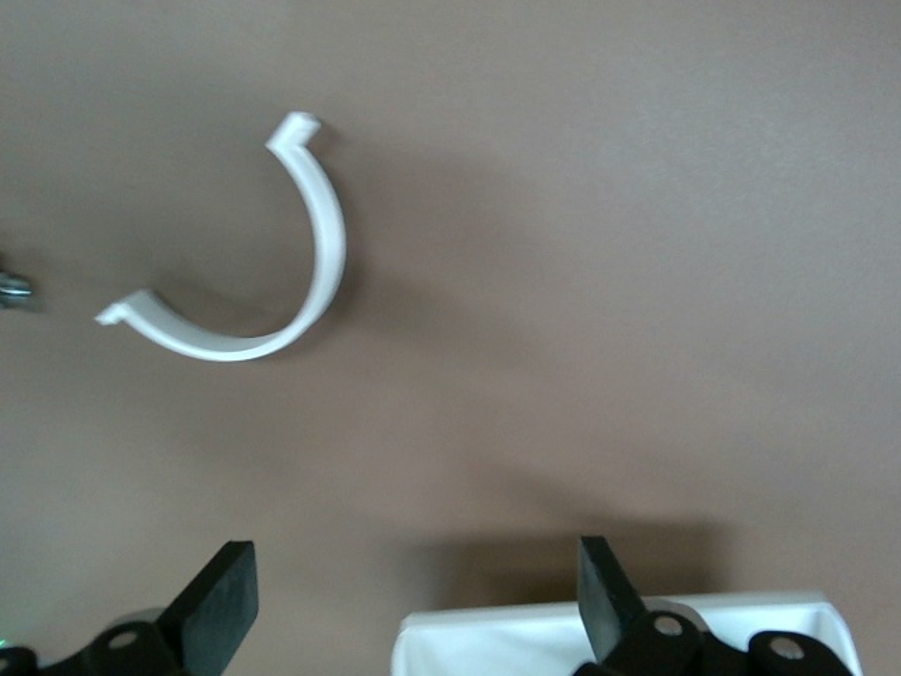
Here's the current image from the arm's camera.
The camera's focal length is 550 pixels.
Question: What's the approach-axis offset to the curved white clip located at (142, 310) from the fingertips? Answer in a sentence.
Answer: It's 0.201m.

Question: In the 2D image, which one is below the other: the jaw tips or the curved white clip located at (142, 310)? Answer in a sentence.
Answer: In the 2D image, the jaw tips are below the curved white clip located at (142, 310).

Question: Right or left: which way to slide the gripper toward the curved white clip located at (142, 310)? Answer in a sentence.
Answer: The answer is left.

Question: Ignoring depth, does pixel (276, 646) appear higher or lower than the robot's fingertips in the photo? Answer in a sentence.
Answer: In the photo, pixel (276, 646) appears lower than the robot's fingertips.

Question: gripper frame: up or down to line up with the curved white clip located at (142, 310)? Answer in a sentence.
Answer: Shift up.

